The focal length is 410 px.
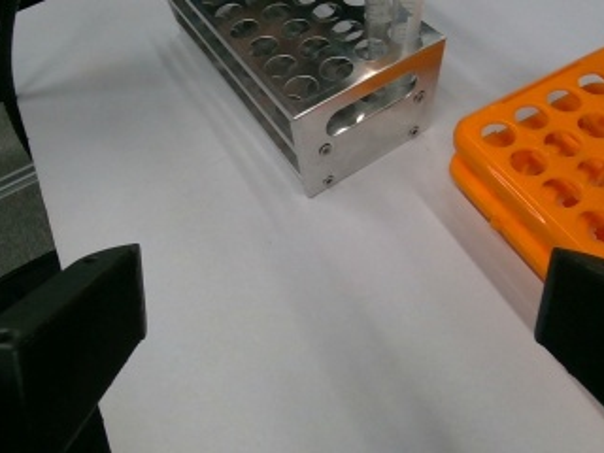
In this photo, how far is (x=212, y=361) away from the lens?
9.09 inches

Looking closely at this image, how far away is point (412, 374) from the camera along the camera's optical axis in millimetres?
213

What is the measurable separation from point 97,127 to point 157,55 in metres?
0.092

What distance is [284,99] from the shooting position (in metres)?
0.222

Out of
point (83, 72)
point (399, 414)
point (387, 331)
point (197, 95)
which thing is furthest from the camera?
point (83, 72)

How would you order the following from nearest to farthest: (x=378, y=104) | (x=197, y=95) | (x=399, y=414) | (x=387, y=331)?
(x=399, y=414) → (x=387, y=331) → (x=378, y=104) → (x=197, y=95)

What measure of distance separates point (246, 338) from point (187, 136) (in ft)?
0.559

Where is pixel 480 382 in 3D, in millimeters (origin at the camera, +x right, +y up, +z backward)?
(90, -78, -206)

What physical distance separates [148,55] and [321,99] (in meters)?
0.242

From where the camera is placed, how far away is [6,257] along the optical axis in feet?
3.607

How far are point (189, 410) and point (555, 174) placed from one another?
0.741 feet

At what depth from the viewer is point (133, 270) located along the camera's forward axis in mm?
86

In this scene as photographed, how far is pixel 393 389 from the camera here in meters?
0.210

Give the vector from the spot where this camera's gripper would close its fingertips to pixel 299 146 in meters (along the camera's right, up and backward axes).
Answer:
(-0.009, 0.052, -0.122)

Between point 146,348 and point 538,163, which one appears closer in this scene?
point 538,163

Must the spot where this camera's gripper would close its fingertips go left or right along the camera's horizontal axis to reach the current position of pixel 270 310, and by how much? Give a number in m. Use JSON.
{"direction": "left", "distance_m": 0.026}

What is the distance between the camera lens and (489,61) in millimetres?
318

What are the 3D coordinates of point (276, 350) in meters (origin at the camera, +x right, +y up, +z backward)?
(-0.014, -0.069, -0.229)

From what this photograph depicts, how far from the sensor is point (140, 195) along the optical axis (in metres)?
0.299

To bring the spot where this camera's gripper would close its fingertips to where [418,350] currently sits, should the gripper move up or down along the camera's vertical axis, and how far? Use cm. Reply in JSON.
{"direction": "down", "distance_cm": 5.9}

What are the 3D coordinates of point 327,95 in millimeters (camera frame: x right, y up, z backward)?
(14, 70, -218)

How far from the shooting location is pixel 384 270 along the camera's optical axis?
244mm

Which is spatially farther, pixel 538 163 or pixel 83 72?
pixel 83 72

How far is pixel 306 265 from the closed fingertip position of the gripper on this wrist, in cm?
14.1

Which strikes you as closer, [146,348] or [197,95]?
[146,348]

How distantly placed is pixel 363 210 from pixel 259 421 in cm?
13.9

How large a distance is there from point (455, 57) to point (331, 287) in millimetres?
217
